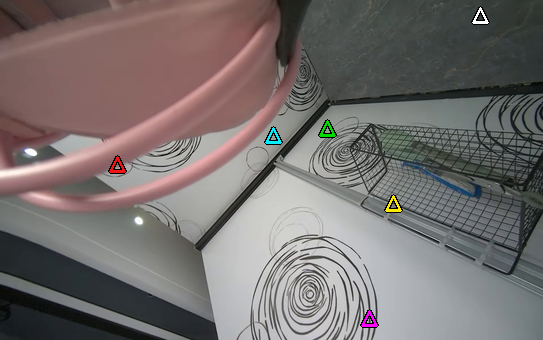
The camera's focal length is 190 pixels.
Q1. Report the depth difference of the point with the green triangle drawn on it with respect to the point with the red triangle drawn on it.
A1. ~85.0 cm

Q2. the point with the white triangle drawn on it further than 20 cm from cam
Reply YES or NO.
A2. YES

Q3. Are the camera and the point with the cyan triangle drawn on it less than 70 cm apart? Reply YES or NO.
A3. NO

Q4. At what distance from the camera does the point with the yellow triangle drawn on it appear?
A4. ~45.4 cm

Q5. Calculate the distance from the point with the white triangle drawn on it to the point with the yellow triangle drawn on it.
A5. ~43.0 cm

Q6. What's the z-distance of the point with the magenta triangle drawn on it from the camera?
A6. ~37.1 cm

